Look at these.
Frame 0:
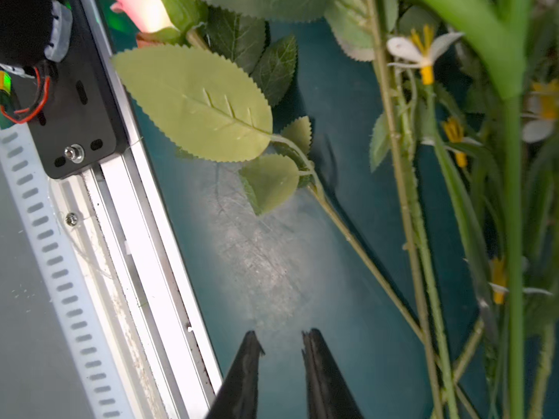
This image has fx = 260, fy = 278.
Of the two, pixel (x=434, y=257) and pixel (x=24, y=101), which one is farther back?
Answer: Pixel (x=24, y=101).
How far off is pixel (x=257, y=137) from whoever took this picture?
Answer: 12.8 cm.
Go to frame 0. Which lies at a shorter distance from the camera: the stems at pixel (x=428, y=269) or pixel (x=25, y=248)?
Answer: The stems at pixel (x=428, y=269).
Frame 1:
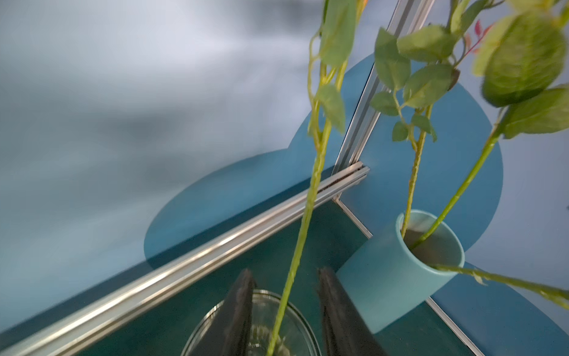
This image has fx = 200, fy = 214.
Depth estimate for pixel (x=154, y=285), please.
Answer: 27.2 cm.
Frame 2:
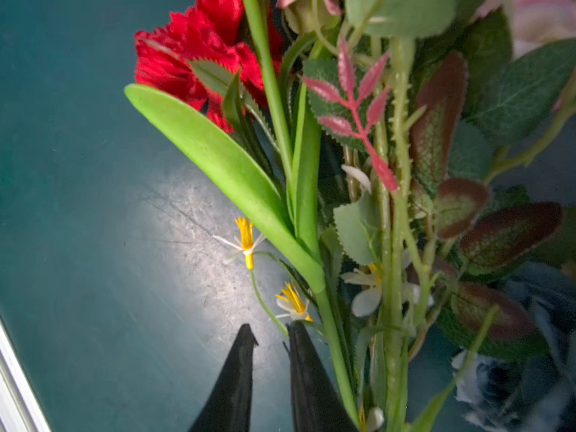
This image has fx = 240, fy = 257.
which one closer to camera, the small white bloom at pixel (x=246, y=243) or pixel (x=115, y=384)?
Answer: The small white bloom at pixel (x=246, y=243).
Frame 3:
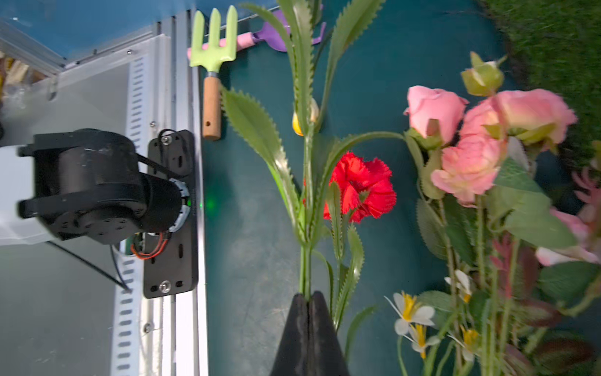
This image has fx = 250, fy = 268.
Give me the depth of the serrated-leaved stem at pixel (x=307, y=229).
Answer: 9.8 cm.
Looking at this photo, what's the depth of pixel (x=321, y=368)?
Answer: 6.7 cm.
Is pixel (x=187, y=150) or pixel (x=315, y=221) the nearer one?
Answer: Pixel (x=315, y=221).
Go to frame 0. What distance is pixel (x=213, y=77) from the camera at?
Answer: 11.2 cm.
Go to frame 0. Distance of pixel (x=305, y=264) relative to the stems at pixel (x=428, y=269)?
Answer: 7.5 cm.
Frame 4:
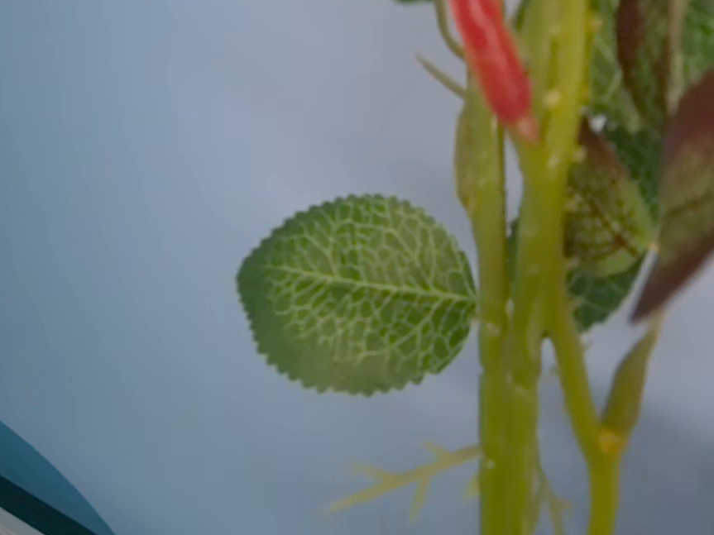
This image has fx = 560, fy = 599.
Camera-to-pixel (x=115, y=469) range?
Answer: 42.9 cm.
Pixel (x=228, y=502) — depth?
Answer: 38.3 cm.
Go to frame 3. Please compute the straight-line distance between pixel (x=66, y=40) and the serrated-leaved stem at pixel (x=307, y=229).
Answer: 62.0 cm.
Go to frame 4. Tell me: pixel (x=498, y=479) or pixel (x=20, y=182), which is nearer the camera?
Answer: Pixel (x=498, y=479).
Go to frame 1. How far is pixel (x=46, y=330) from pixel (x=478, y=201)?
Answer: 58.2 cm.
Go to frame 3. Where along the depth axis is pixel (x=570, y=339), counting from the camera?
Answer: 19.9 cm.
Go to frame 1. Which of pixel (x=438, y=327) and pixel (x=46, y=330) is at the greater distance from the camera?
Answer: Pixel (x=438, y=327).
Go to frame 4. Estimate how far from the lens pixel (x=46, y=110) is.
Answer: 36.9 cm.
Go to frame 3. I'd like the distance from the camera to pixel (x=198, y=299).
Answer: 30.7 cm.
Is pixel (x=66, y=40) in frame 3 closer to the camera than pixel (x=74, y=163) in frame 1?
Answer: No.
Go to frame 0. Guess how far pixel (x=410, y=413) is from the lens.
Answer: 17.5 cm.
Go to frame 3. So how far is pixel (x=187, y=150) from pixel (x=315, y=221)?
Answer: 30.1 cm.
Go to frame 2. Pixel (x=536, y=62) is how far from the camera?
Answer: 8.3 cm.
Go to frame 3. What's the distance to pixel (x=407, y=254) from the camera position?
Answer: 25.9 cm.
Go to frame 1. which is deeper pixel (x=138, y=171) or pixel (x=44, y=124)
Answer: Pixel (x=138, y=171).
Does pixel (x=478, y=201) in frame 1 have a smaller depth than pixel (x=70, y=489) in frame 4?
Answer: Yes.
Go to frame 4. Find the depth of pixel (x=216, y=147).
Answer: 32.2 cm.
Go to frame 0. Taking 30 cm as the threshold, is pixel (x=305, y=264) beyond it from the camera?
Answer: No.
